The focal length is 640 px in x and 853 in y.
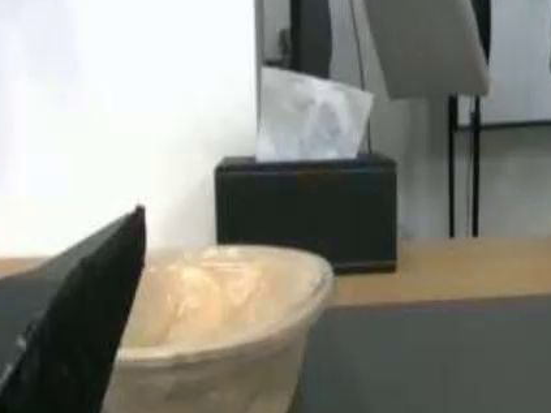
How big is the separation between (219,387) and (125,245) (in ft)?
0.605

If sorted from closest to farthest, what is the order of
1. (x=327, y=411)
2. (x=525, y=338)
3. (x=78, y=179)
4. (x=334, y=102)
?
(x=327, y=411) → (x=525, y=338) → (x=334, y=102) → (x=78, y=179)

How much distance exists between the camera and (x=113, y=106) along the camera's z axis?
0.859m

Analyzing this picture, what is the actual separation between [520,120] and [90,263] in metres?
2.917

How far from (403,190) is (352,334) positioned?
99.97 inches

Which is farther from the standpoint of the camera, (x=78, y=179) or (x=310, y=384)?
(x=78, y=179)

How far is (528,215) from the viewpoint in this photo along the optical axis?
291.1 centimetres

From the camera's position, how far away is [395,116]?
296.2 cm

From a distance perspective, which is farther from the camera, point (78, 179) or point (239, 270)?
point (78, 179)

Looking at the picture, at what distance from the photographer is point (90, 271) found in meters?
0.109

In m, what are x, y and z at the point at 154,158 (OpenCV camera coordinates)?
(-0.158, -0.048, 0.863)

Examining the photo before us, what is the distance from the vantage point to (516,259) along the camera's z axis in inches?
28.83

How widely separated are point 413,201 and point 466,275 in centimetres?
236.3

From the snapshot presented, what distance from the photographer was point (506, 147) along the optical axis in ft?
9.442

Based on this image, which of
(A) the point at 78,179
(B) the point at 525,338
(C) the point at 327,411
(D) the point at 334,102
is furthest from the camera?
(A) the point at 78,179

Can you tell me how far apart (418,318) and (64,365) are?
19.12 inches

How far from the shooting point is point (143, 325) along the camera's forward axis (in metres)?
0.407

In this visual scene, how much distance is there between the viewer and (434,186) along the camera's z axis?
2.988m

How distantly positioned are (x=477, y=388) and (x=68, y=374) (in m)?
0.371

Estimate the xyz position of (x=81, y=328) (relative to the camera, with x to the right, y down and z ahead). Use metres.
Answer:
(-0.031, 0.015, 0.104)

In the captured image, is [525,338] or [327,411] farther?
[525,338]

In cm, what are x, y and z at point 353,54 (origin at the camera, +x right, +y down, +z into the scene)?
(35.9, -51.6, 286.5)

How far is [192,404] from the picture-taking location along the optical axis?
0.978ft
